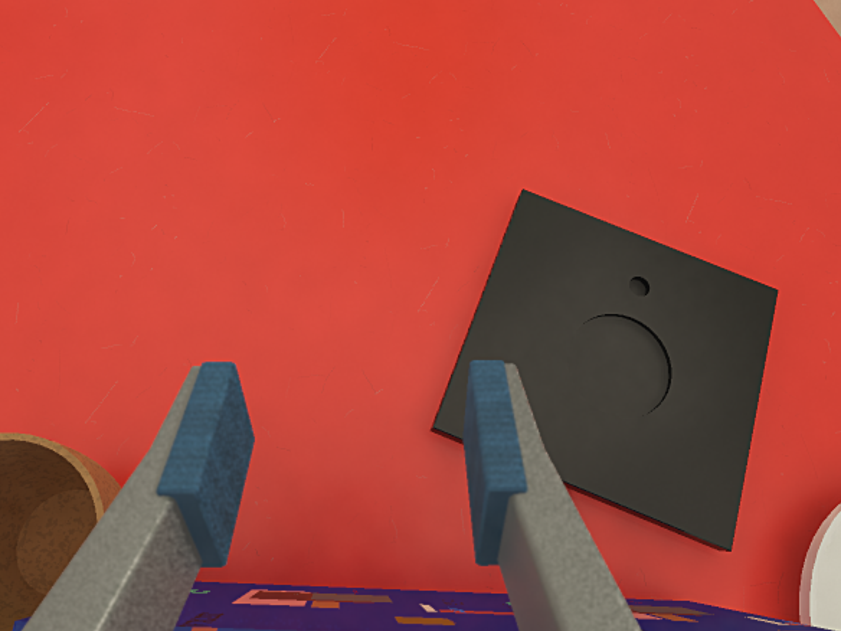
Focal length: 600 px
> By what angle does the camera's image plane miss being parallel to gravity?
69°.
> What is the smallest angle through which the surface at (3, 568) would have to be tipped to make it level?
64°.
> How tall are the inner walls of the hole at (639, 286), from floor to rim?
4 mm.
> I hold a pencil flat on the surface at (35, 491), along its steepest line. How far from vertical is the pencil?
24°.
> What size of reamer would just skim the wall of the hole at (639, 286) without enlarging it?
11 mm.
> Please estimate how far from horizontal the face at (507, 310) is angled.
0°.
